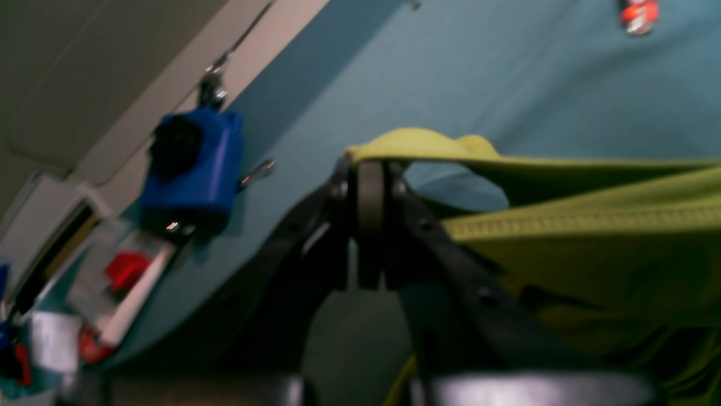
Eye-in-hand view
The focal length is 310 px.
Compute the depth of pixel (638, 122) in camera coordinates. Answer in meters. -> 0.286 meters or so.
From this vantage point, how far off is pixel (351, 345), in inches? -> 11.6 inches.
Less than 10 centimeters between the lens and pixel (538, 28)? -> No
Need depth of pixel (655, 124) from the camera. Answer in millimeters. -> Close to 282 millimeters.
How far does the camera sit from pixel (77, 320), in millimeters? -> It's roughly 368 millimeters from the lens.
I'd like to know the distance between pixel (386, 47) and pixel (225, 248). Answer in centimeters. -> Somewhere around 29.9 centimeters.
